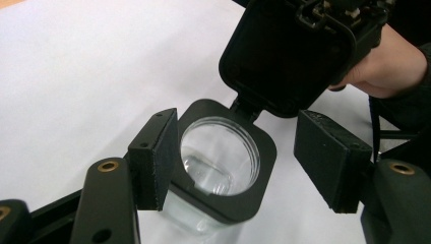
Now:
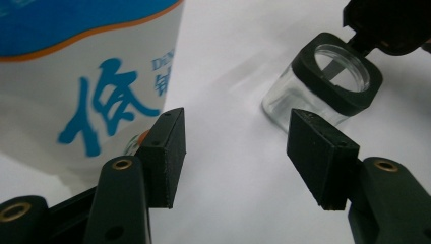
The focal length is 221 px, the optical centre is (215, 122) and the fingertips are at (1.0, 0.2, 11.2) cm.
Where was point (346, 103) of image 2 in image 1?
[224, 216]
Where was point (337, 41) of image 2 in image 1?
[219, 108]
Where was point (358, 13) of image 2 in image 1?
[235, 71]
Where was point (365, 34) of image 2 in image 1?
[249, 93]
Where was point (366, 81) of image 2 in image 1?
[256, 162]
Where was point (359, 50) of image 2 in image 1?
[247, 112]
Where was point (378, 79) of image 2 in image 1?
[270, 155]
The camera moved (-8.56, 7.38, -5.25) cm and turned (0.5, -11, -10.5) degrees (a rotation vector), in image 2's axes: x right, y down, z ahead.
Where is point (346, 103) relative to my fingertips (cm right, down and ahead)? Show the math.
Same point in image 1: (224, 216)
Lens distortion: small
Without the rotation = (224, 216) rotated by (-0.5, 11, 10.5) degrees = (249, 224)
Disparity in y = 224 - 103 = 121 px
Pixels from centre = 224 - 122 = 102 px
Depth = (focal length * move down - pixels from centre * move ahead) / disparity = (221 * 7.38 - 102 * (-5.25)) / 121 = (1630.98 - (-535.5)) / 121 = 2166.48 / 121 = 17.9 cm
Right of the camera = (x - centre x) * depth / focal length = (346 - 215) * 17.9 / 221 = 10.6 cm
Down from the camera = (y - centre y) * depth / focal length = (103 - 122) * 17.9 / 221 = -1.5 cm
From the fingertips = (right, down, depth) - fingertips = (10.6, -1.5, 17.9) - (1.0, 0.2, 11.2) = (9.6, -1.7, 6.7) cm
Between the fingers? no
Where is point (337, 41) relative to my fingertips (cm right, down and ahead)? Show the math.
Same point in image 1: (219, 108)
Lens distortion: small
Without the rotation = (219, 108) rotated by (-0.5, 11, 10.5) degrees = (264, 115)
Disparity in y = 115 - 41 = 74 px
Pixels from centre = 115 - 122 = -7 px
Depth = (focal length * move down - pixels from centre * move ahead) / disparity = (221 * 7.38 - (-7) * (-5.25)) / 74 = (1630.98 - 36.75) / 74 = 1594.23 / 74 = 21.5 cm
Right of the camera = (x - centre x) * depth / focal length = (337 - 215) * 21.5 / 221 = 11.9 cm
Down from the camera = (y - centre y) * depth / focal length = (41 - 122) * 21.5 / 221 = -7.9 cm
From the fingertips = (right, down, depth) - fingertips = (11.9, -7.9, 21.5) - (1.0, 0.2, 11.2) = (10.9, -8.1, 10.3) cm
Between the fingers? no
